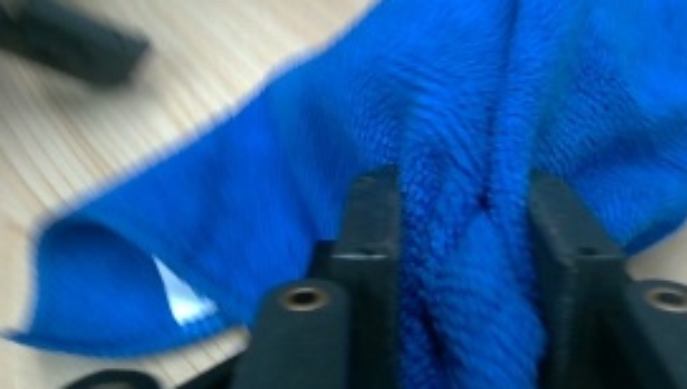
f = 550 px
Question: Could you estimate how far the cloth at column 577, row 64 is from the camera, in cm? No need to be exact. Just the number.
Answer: 11

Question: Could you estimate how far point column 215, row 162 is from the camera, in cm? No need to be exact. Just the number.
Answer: 16

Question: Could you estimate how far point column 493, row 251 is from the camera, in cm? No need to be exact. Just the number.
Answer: 8

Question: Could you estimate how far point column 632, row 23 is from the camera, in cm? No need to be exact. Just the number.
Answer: 13

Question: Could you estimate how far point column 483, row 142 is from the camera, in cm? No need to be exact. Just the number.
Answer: 9

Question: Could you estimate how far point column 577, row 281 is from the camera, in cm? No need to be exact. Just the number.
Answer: 7

